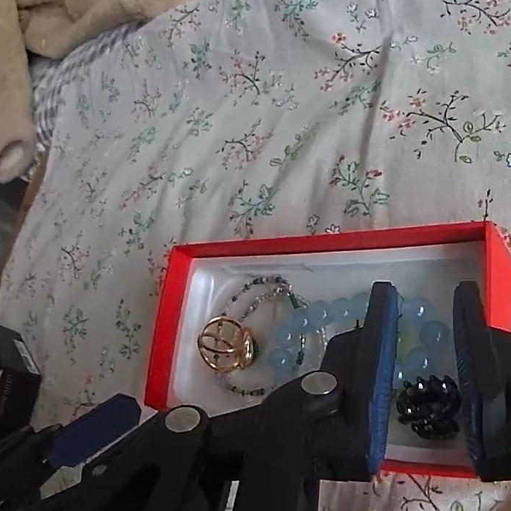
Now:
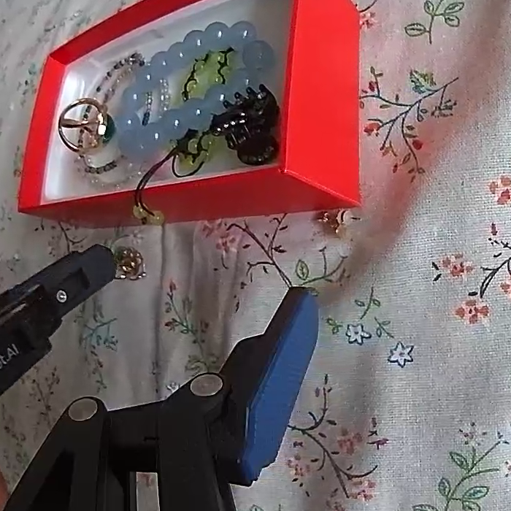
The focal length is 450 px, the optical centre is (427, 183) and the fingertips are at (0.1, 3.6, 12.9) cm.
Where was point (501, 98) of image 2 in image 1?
out of view
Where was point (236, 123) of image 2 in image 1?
[419, 409]
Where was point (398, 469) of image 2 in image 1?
out of view
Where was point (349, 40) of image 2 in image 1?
[509, 298]
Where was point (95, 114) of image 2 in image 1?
[241, 339]
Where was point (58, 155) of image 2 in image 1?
[187, 353]
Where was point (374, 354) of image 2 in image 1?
out of view
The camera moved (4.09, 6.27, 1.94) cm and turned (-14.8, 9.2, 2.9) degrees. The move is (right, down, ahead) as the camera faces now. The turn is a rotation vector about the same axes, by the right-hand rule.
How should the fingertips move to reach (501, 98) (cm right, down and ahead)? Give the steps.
Same point in image 1: out of view, so can't triangulate
Estimated depth ≈ 16.8 cm
Right of the camera = (x − centre x) × depth / focal length = (501 − 427) × 16.8 / 450 = 2.8 cm
Down from the camera = (y − centre y) × depth / focal length = (98 − 183) × 16.8 / 450 = -3.2 cm
Offset = (right, down, depth) − fingertips = (2.8, -3.2, 16.8) − (0.1, 3.6, 12.9) = (2.7, -6.8, 3.9) cm
Between the fingers? no
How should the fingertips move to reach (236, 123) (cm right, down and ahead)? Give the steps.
Same point in image 1: (419, 409)
Lens distortion: too large to triangulate
Estimated depth ≈ 14.3 cm
Right of the camera ≈ -6.5 cm
Down from the camera ≈ -2.0 cm
Offset = (right, down, depth) − fingertips = (-6.5, -2.0, 14.3) − (0.1, 3.6, 12.9) = (-6.6, -5.6, 1.4) cm
Between the fingers? no
